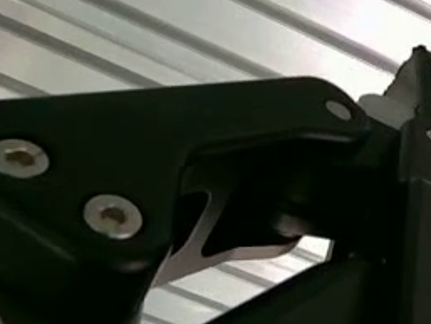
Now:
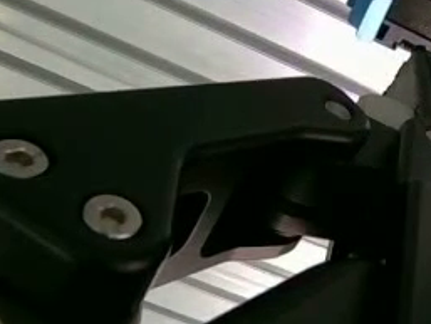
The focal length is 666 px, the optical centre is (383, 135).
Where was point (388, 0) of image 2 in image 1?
out of view
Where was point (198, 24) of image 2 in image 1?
[324, 43]
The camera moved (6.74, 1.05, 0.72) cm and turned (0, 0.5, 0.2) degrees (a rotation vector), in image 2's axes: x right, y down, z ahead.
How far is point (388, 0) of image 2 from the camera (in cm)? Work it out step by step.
In image 1: out of view, so can't triangulate
Estimated depth ~ 19.5 cm
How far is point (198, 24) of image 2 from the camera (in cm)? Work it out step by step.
In image 1: (324, 43)
Lens distortion: small
Without the rotation = (324, 43) rotated by (0, -0.5, -0.2) degrees = (318, 43)
Shift in x = 318 - 198 = 120 px
Pixels from centre = 318 - 383 = -65 px
Depth = (focal length * move right - pixels from centre * move ahead) / shift = (666 * 6.74 - (-65) * 0.72) / 120 = (4488.84 - (-46.8)) / 120 = 4535.64 / 120 = 37.8 cm
